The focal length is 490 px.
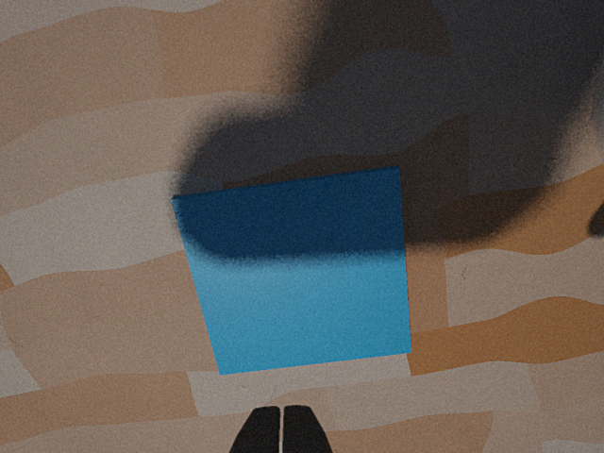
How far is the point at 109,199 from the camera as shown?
0.577 ft

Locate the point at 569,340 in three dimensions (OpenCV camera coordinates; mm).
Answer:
(110, 47, 203)

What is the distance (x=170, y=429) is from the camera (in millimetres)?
224

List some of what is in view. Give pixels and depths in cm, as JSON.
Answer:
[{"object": "tile", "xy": [299, 269], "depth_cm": 18.5}]

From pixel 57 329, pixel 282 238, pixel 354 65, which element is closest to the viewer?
pixel 354 65

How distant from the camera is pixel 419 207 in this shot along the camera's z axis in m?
0.178

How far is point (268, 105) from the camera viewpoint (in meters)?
0.162

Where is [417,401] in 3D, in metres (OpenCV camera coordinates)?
(0.051, 0.077, 0.217)

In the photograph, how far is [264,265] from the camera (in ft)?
0.603

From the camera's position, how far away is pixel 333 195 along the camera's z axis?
0.172 meters

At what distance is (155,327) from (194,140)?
81mm

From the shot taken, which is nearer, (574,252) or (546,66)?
(546,66)

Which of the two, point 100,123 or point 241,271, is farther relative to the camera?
point 241,271

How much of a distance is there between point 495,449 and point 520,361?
0.052 meters

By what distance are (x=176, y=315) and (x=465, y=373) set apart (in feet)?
0.404

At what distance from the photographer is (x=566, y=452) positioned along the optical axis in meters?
0.231

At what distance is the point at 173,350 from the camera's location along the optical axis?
20.5 centimetres

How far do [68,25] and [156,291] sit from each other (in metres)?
0.097
